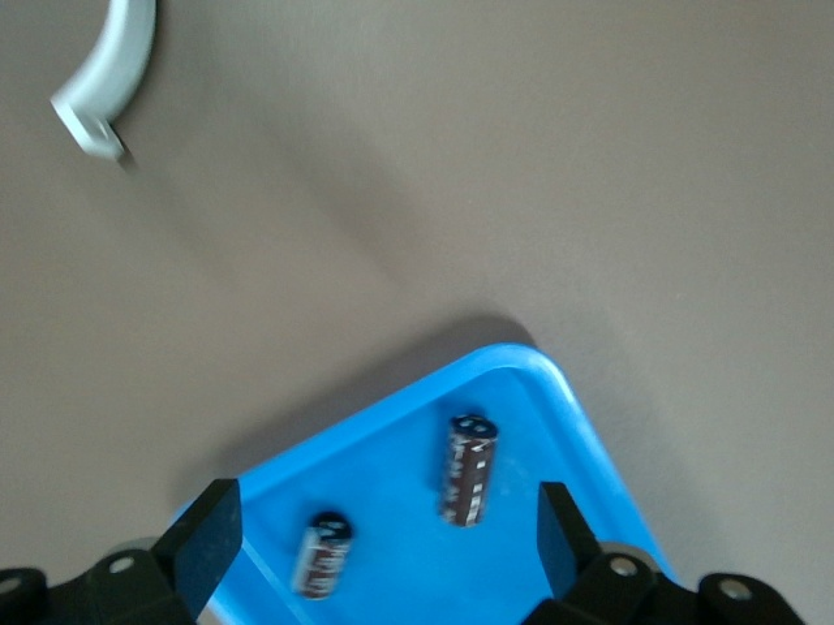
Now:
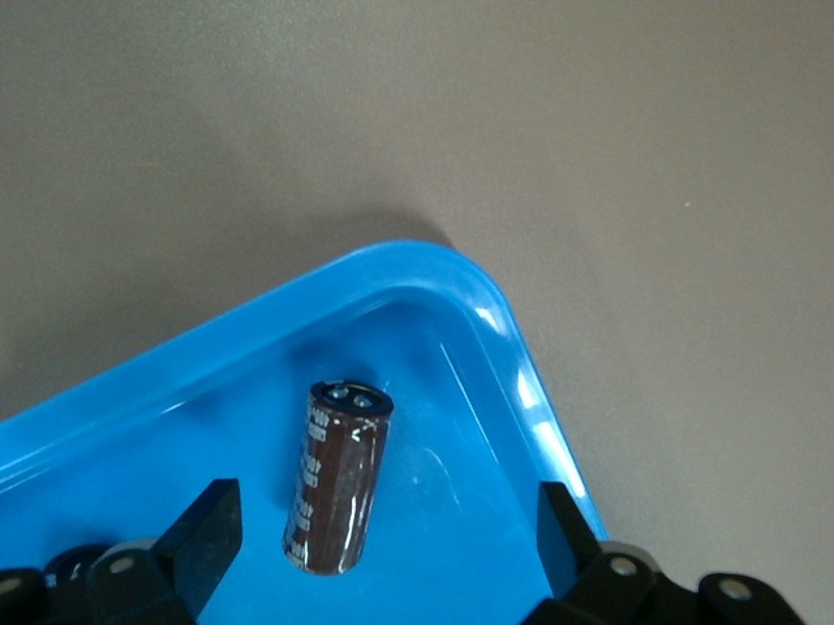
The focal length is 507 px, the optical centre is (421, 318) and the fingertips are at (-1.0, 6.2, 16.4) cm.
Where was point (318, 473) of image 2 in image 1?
[458, 470]
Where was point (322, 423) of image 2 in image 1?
[459, 442]
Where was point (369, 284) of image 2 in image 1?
[482, 367]
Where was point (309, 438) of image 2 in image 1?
[450, 450]
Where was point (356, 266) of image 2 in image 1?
[476, 358]
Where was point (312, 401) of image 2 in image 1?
[452, 430]
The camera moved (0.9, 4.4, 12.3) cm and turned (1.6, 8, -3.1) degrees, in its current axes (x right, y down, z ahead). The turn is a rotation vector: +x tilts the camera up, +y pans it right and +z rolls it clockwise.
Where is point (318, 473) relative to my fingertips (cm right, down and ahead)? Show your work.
Same point in image 1: (458, 470)
Lens distortion: small
With the camera's turn undone = (458, 470) rotated by (-1.6, -8, 3.1) degrees = (378, 486)
Shift in x = 378 - 318 = 60 px
Pixels from centre = 378 - 421 = -43 px
Depth = (focal length × move right - pixels from centre × move ahead) / shift = (507 × 0.9 - (-43) × 12.3) / 60 = (456.3 - (-528.9)) / 60 = 985.2 / 60 = 16.4 cm
Right of the camera = (x - centre x) × depth / focal length = (318 - 421) × 16.4 / 507 = -3.3 cm
Down from the camera = (y - centre y) × depth / focal length = (473 - 318) × 16.4 / 507 = 5.0 cm
Offset = (right, down, depth) - fingertips = (-3.3, 5.0, 16.4) - (-1.0, 6.2, 16.4) = (-2.3, -1.2, 0.0) cm
Would closing now pinch that exact spot? maybe
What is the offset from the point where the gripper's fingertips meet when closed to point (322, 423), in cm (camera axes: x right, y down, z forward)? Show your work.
Same point in image 1: (459, 442)
Lens distortion: small
With the camera's turn undone = (459, 442) rotated by (-1.6, -8, 3.1) degrees = (381, 457)
Shift in x = 381 - 322 = 59 px
Pixels from centre = 381 - 421 = -40 px
Depth = (focal length × move right - pixels from centre × move ahead) / shift = (507 × 0.9 - (-40) × 12.3) / 59 = (456.3 - (-492)) / 59 = 948.3 / 59 = 16.1 cm
Right of the camera = (x - centre x) × depth / focal length = (322 - 421) × 16.1 / 507 = -3.1 cm
Down from the camera = (y - centre y) × depth / focal length = (423 - 318) × 16.1 / 507 = 3.3 cm
Offset = (right, down, depth) - fingertips = (-3.1, 3.3, 16.1) - (-1.0, 6.2, 16.4) = (-2.1, -2.9, -0.3) cm
Would closing now pinch that exact spot? no
